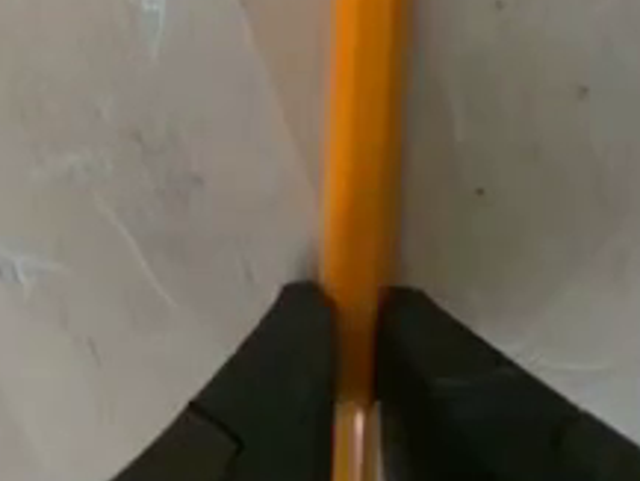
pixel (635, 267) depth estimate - 10.4 cm.
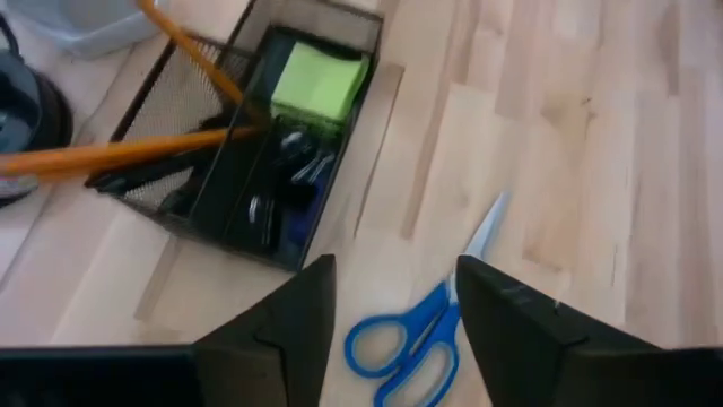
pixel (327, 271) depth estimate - 9.1 cm.
